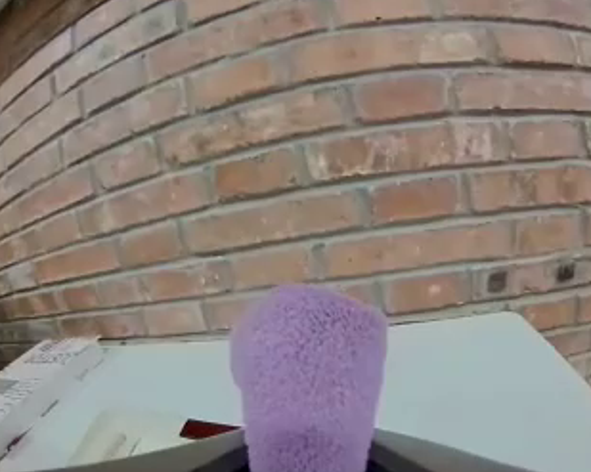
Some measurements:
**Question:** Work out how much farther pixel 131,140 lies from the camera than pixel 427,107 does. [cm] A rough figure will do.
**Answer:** 7 cm

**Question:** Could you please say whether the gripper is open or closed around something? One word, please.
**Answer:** Closed

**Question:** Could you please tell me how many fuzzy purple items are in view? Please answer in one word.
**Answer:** One

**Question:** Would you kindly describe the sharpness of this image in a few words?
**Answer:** Slightly soft and blurry

